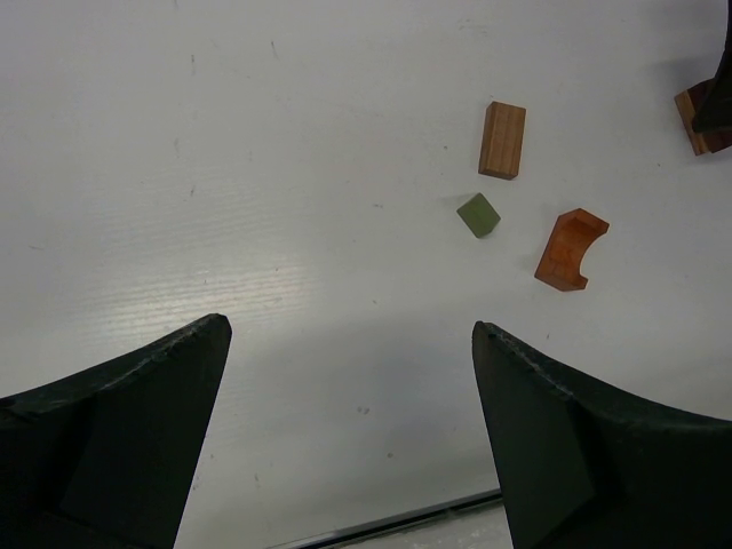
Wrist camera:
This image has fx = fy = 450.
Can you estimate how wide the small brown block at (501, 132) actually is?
3.3 centimetres

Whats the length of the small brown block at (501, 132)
6.2 centimetres

